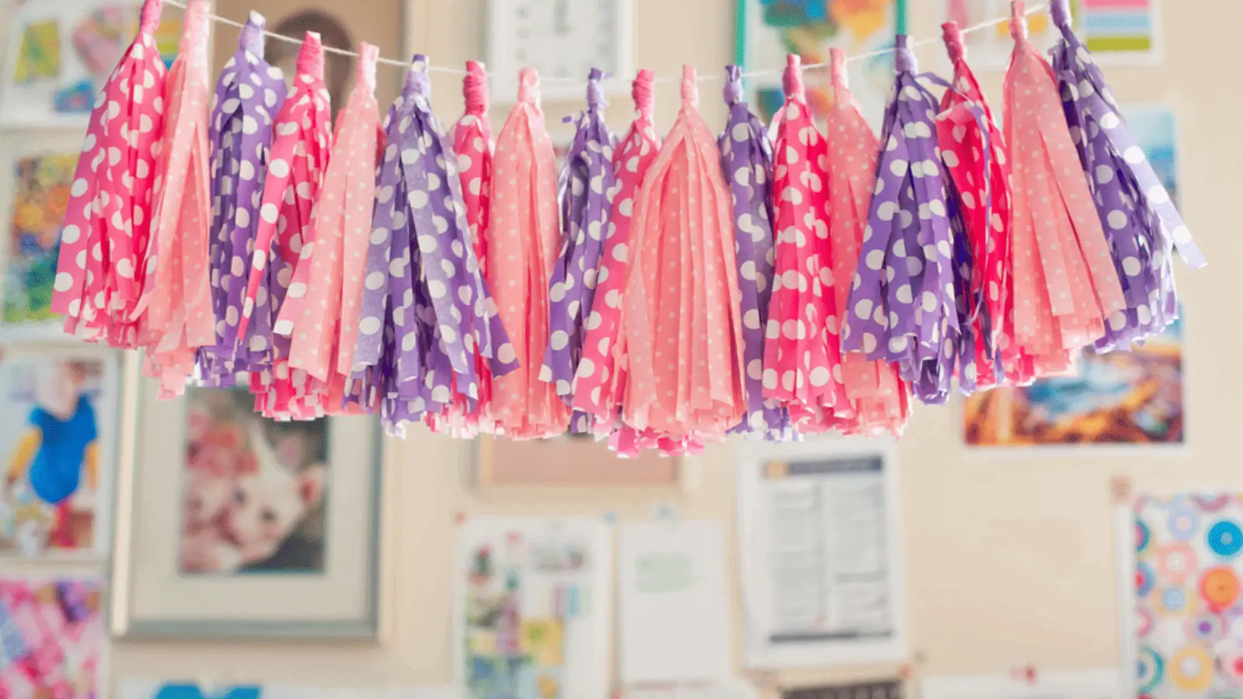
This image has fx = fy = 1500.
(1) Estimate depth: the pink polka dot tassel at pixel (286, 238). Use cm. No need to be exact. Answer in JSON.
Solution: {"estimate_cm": 115}
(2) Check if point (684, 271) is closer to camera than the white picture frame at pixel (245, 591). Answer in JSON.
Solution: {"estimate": true}
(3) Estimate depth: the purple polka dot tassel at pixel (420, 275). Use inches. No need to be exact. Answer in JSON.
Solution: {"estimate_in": 45}
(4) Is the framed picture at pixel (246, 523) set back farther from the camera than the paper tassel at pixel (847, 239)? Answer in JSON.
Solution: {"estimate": true}
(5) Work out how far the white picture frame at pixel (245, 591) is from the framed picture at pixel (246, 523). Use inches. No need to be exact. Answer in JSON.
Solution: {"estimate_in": 3}
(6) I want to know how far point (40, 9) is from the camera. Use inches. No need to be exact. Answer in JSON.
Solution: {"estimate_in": 75}
